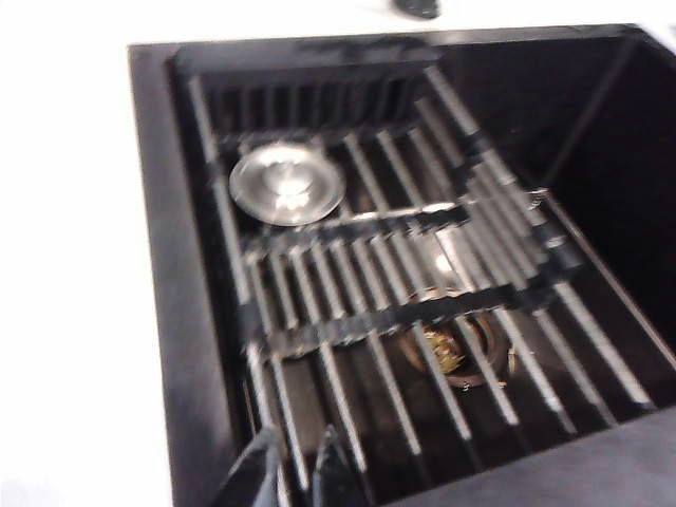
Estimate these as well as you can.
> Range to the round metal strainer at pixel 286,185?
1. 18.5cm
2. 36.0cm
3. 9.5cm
2
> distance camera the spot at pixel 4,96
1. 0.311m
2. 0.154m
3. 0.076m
1
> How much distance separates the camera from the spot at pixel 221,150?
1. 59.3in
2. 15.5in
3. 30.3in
2
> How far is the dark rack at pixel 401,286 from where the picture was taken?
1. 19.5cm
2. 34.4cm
2
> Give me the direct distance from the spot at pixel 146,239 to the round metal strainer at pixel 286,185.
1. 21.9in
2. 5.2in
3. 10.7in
2
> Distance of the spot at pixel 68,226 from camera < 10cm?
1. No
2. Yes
1
